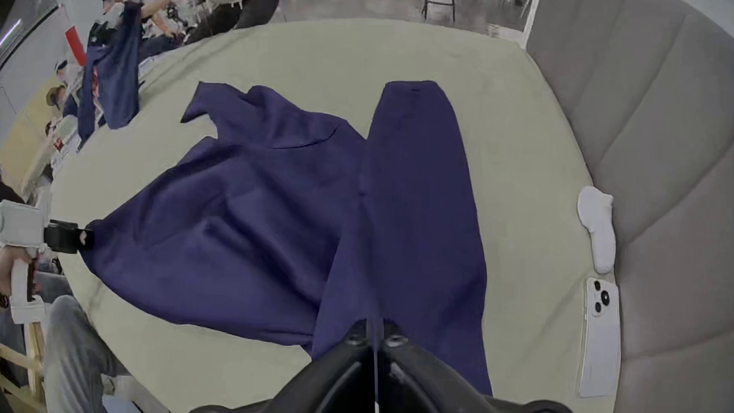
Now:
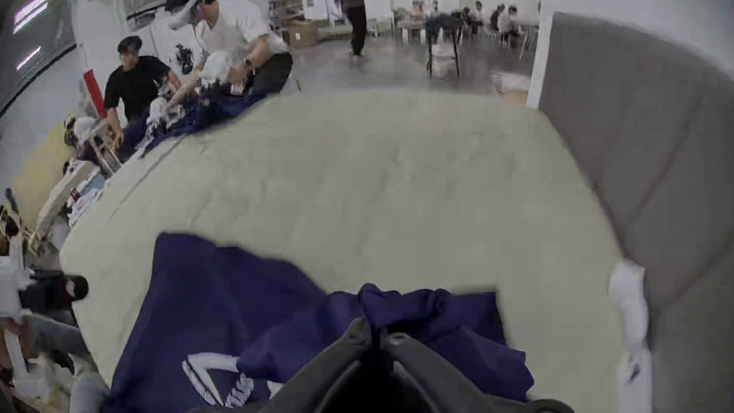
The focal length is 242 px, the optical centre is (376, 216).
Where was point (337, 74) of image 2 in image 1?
[328, 14]
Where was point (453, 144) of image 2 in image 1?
[430, 64]
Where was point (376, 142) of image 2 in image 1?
[354, 59]
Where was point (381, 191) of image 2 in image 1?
[352, 95]
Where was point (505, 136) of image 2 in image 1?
[485, 65]
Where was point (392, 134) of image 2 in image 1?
[371, 53]
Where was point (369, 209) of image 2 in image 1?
[339, 108]
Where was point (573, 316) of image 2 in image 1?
[540, 221]
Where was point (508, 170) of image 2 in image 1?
[483, 89]
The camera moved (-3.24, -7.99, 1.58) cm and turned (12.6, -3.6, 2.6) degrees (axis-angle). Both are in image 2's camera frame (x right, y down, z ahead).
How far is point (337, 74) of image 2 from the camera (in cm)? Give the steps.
Match in image 1: (328, 14)
Lens distortion: too large to triangulate
Depth ≈ 295.4 cm
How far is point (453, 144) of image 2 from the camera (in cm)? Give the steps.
Match in image 1: (430, 64)
Lens distortion: too large to triangulate
Depth ≈ 52.2 cm
